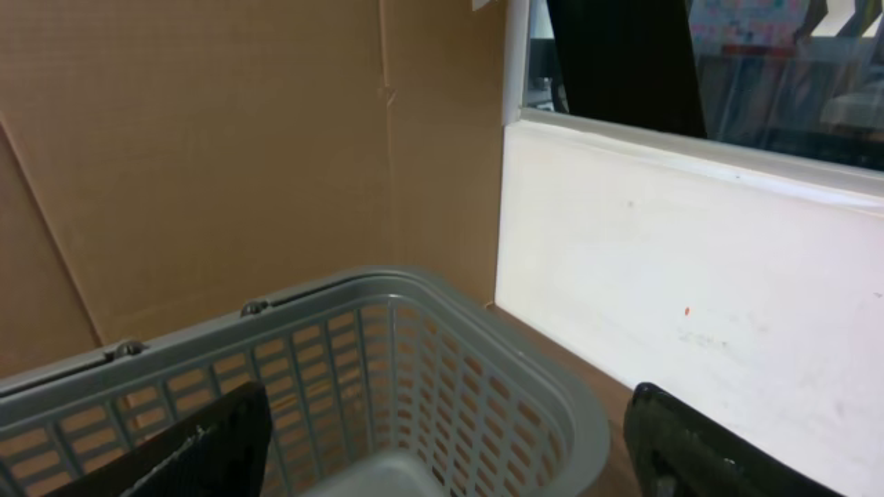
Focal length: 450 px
State the lateral offset of the grey basket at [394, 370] with respect to the gripper tips. Give it in m. Leave out the unit. Count left as positive. Answer: 0.056
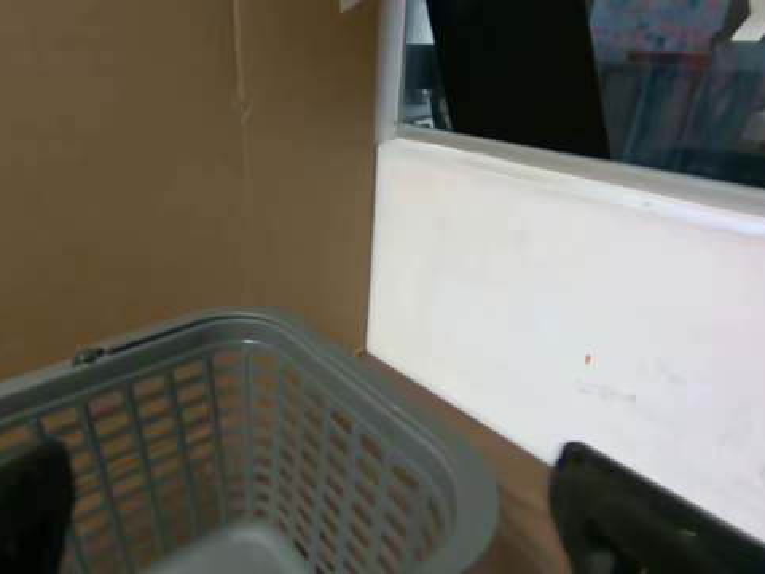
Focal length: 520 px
State the lateral offset of the grey basket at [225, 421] with respect to the gripper tips. Give it in m. Leave out the unit. Use signs: + is left. Answer: 0.078
